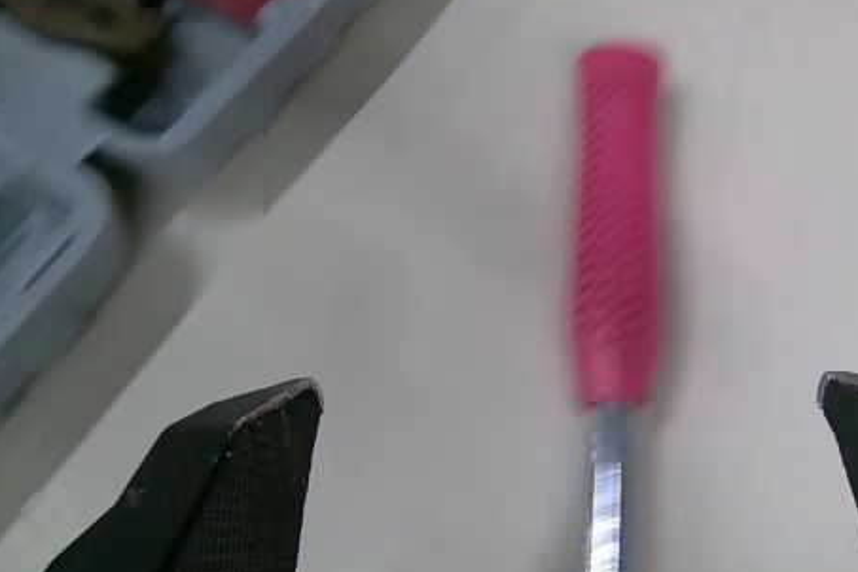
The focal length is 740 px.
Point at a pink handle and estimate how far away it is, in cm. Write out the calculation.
Position in the image: (616, 279)
Endpoints: (578, 225), (658, 225)
Size in the image = 658 - 578 = 80 px
Actual size ~ 1.9 cm
Depth = focal length * actual size / size in the image = 740 * 1.9 / 80 = 17.6 cm
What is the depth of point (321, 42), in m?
0.20
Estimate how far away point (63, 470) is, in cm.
15.7
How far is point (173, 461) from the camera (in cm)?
7.0
